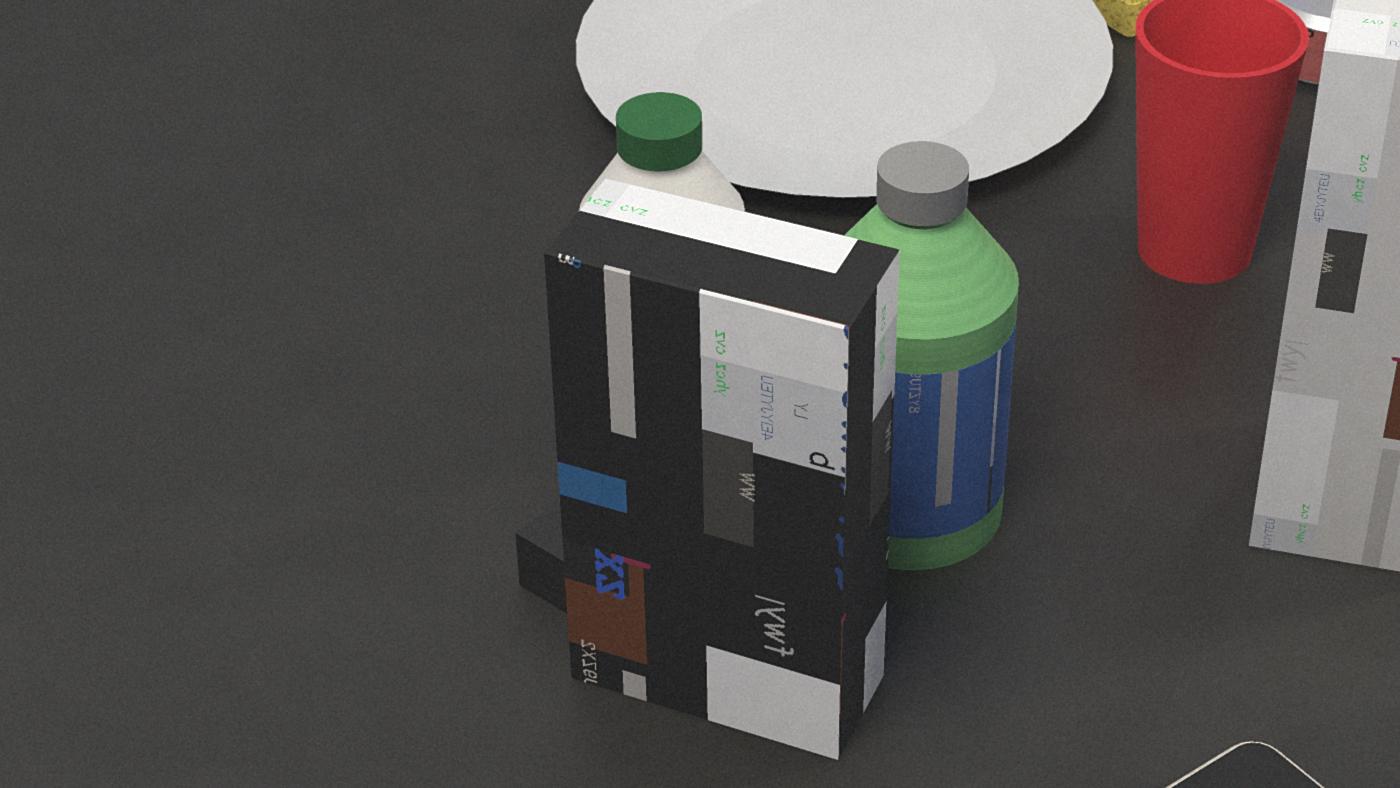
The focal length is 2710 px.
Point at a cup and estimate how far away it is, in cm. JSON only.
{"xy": [1210, 128], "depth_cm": 102.5}
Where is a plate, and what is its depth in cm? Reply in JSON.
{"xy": [853, 79], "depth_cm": 119.2}
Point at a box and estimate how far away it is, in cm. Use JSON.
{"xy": [724, 460], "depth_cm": 82.2}
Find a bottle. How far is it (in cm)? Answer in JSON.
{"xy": [944, 357], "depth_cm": 89.4}
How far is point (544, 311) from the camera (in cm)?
107.3
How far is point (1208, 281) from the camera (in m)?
1.079
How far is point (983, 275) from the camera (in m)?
0.895
